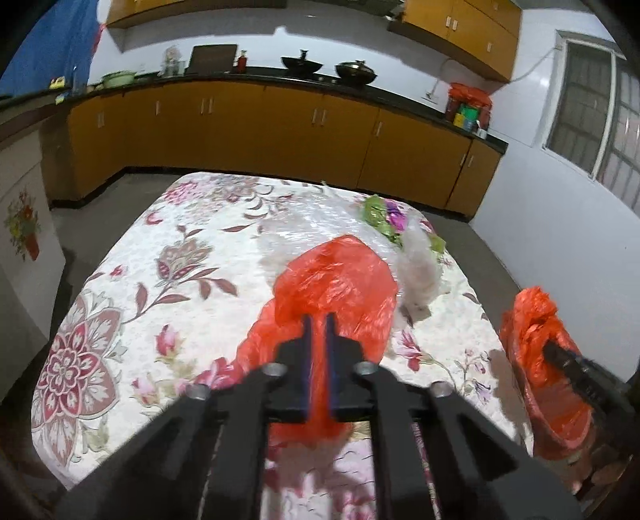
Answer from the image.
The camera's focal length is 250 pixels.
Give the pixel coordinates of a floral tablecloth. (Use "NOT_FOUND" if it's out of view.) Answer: 132,280
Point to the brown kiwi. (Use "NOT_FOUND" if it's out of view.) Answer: NOT_FOUND
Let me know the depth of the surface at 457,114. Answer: About 5.3 feet from the camera.
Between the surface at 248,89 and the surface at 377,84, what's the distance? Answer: Just about 3.7 feet.
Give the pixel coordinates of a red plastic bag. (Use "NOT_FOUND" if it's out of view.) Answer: 336,288
